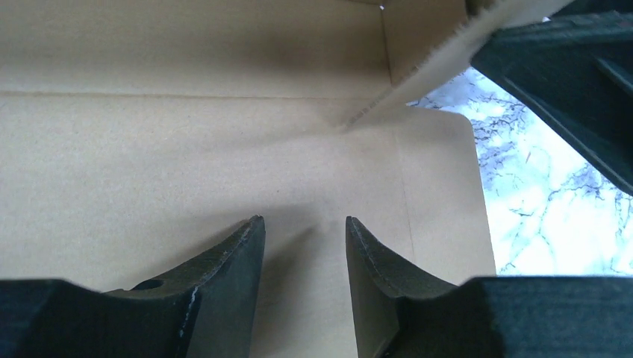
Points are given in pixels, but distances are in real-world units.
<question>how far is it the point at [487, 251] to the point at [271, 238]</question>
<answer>About 15.0 cm.</answer>
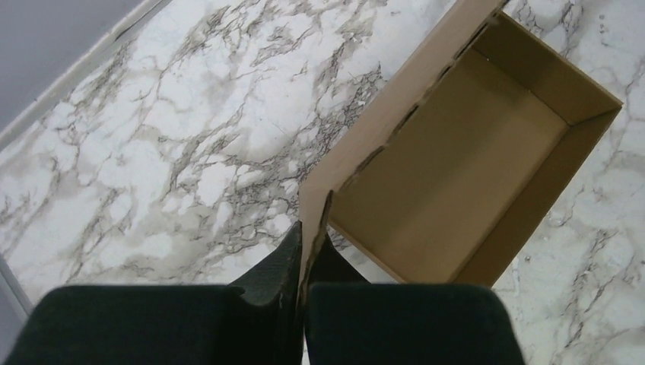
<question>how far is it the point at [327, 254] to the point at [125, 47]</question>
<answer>About 49.9 cm.</answer>
